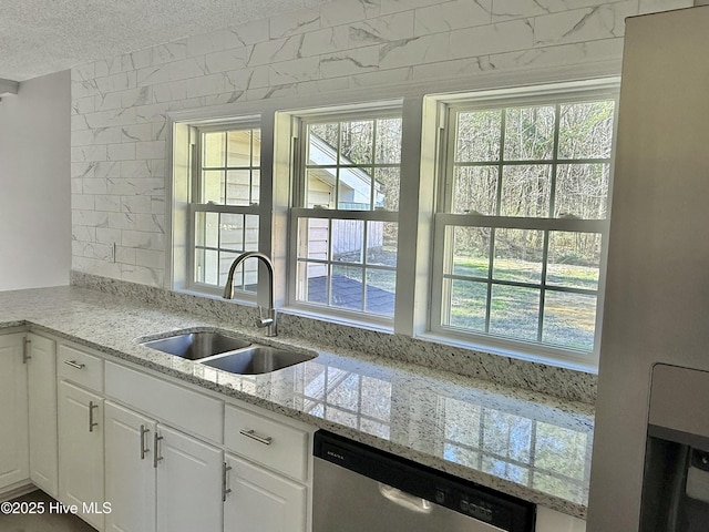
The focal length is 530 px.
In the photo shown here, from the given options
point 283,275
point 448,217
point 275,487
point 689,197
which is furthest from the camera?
point 283,275

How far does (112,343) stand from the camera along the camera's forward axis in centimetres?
223

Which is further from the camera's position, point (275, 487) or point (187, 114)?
point (187, 114)

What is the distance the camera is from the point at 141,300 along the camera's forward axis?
3.18m

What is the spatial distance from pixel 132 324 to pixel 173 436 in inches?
32.1

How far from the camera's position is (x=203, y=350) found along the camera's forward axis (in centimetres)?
256

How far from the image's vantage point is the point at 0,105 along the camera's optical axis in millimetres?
4215

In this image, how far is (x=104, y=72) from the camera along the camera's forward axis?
10.9 feet

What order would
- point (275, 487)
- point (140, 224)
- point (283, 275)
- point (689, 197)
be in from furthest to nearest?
1. point (140, 224)
2. point (283, 275)
3. point (275, 487)
4. point (689, 197)

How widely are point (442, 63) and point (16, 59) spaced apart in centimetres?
296

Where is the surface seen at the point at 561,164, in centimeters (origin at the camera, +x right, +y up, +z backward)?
(72, 35, -184)

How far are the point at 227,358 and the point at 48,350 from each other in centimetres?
99

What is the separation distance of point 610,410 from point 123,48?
10.6 ft

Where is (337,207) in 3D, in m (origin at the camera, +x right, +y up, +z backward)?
(-0.08, 0.27, -2.49)

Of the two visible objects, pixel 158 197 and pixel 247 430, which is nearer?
pixel 247 430

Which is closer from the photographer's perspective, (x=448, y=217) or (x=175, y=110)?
(x=448, y=217)

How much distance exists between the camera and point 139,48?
305 cm

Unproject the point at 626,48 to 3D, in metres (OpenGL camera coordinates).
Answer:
(0.38, 0.30, -0.73)

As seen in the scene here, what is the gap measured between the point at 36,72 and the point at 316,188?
259 centimetres

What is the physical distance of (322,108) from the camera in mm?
2346

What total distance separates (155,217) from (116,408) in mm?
1261

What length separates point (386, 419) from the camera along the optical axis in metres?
1.50

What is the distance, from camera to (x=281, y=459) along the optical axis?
1640 mm
